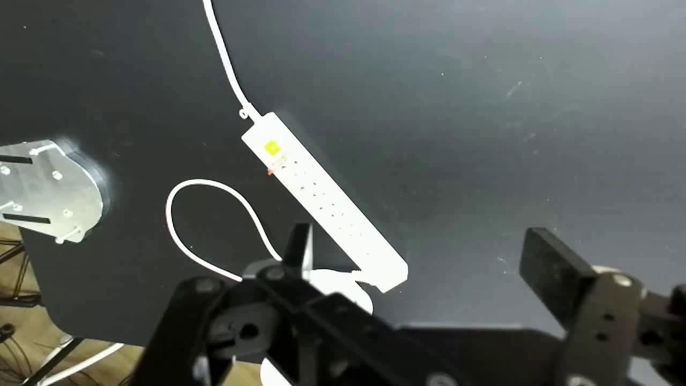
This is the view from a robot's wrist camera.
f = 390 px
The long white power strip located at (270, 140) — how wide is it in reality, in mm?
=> About 61 millimeters across.
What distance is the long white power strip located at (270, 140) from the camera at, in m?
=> The long white power strip located at (270, 140) sits about 0.557 meters away.
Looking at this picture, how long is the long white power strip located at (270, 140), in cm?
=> I'd put the long white power strip located at (270, 140) at 32.4 centimeters.
